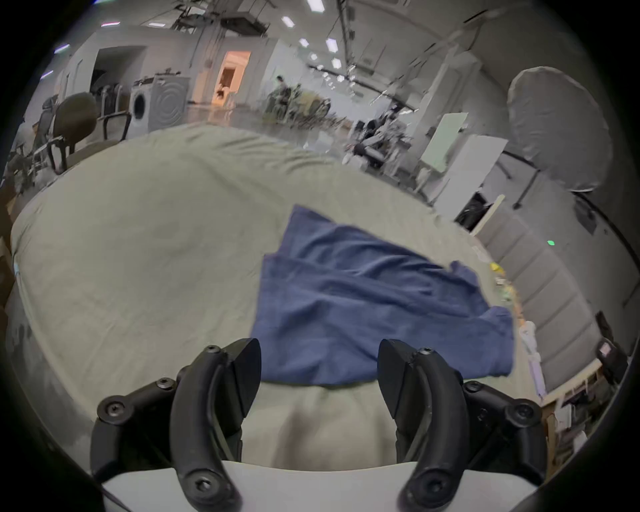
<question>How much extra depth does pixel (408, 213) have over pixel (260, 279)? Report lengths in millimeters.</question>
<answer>453 mm.</answer>
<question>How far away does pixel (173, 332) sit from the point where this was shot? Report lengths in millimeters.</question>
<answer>155 mm.</answer>
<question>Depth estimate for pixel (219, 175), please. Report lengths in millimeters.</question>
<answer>392 mm.</answer>
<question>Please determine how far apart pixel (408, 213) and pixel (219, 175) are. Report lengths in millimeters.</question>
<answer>669 mm.</answer>
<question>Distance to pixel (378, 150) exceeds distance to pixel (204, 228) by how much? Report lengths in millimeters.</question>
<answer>3369 mm.</answer>
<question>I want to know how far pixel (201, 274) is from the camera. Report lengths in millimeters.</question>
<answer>215 mm.</answer>
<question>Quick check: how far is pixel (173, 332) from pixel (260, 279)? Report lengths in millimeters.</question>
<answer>129 mm.</answer>
